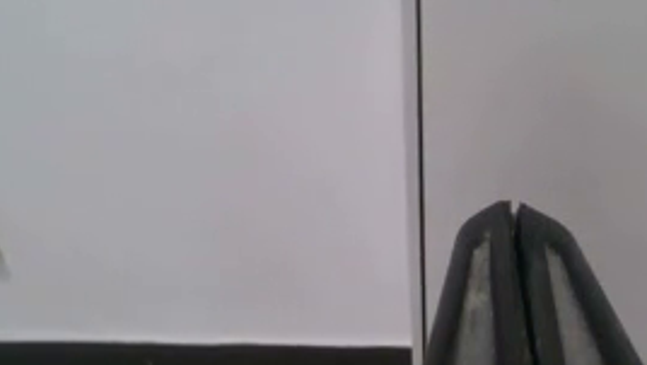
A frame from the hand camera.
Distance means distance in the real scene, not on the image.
Query: Give me the direct distance from pixel (380, 300) to pixel (469, 78).
Result: 0.580 m
Query: Give me the direct distance from pixel (8, 85) to pixel (10, 119).
Result: 0.043 m
Query: Give me the direct distance from pixel (358, 85) to pixel (92, 257).
Result: 0.431 m
Query: Depth to pixel (114, 160), please.
Result: 0.943 m
Query: quick q: pixel (469, 78) under 0.8 m from the cam?
Result: Yes
Query: Give me the depth of pixel (380, 300).
Result: 1.036 m
Query: Of the two, pixel (92, 257) and pixel (358, 85), which one is farther back?
Result: Pixel (92, 257)
